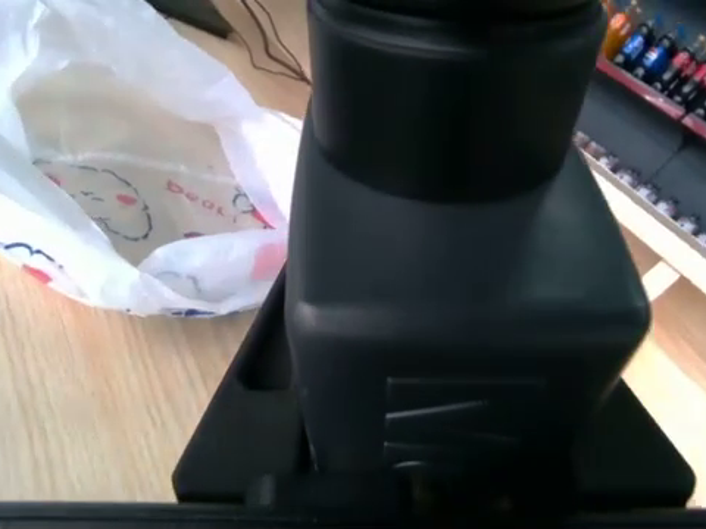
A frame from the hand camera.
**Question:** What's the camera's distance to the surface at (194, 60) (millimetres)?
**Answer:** 400 millimeters

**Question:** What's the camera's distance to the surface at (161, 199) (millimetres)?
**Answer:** 311 millimeters

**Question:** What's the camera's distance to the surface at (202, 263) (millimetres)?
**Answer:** 247 millimeters

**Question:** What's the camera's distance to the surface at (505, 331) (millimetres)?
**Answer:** 52 millimeters

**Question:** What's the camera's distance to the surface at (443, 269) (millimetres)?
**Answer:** 53 millimeters

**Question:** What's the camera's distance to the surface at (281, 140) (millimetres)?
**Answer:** 448 millimeters

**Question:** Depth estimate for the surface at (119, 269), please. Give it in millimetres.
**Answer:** 205 millimeters

